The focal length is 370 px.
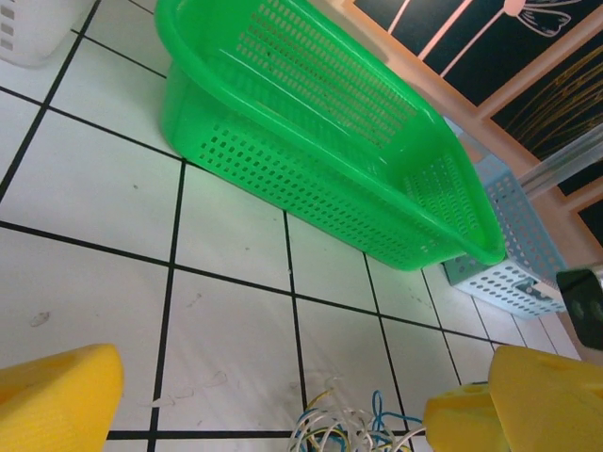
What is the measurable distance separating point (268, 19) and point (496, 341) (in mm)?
473

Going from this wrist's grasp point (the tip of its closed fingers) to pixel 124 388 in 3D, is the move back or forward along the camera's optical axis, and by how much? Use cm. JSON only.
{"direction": "forward", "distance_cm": 9.6}

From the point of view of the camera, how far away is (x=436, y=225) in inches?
11.84

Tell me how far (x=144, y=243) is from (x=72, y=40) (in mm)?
193

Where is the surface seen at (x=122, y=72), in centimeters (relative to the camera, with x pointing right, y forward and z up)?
(-15.2, 31.8, 13.4)

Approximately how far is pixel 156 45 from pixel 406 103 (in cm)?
30.9

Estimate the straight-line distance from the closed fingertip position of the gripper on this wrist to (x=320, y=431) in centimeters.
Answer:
15.5

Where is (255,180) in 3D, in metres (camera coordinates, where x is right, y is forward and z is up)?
(-0.036, 0.307, 0.039)

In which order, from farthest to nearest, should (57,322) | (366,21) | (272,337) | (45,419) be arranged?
(366,21) > (272,337) > (57,322) > (45,419)

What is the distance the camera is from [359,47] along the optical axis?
0.446 metres

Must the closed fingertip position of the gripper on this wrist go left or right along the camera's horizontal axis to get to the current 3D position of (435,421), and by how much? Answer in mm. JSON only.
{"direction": "right", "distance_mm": 61}

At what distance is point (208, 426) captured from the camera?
0.205m

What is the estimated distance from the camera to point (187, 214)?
10.89 inches

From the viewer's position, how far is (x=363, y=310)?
13.40 inches

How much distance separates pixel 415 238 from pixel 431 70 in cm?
38.2

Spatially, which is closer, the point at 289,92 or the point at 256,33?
the point at 256,33

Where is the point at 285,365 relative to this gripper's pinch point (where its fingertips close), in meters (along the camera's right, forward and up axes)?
(-0.011, 0.164, -0.061)

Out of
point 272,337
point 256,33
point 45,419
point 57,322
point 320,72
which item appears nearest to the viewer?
point 45,419

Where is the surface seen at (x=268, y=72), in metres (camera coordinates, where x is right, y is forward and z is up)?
(-0.038, 0.449, 0.189)

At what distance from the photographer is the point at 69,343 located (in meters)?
0.186

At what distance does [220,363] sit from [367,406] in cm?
12.4

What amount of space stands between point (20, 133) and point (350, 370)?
281 millimetres

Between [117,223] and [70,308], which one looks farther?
[117,223]

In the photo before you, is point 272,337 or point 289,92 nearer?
point 272,337

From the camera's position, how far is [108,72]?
1.007ft

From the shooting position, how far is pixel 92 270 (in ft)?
0.698

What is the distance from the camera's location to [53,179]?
0.228 metres
